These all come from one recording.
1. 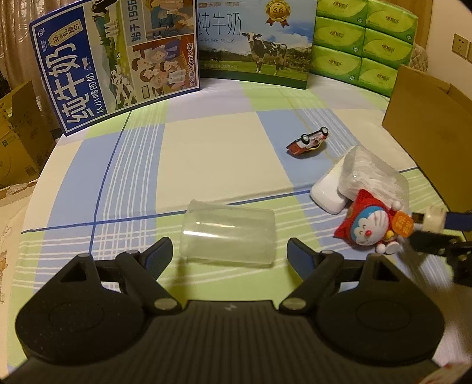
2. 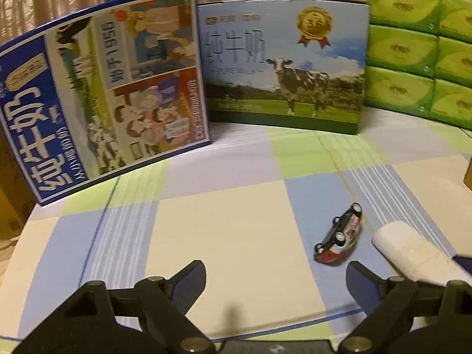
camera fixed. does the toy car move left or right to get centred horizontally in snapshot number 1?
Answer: left
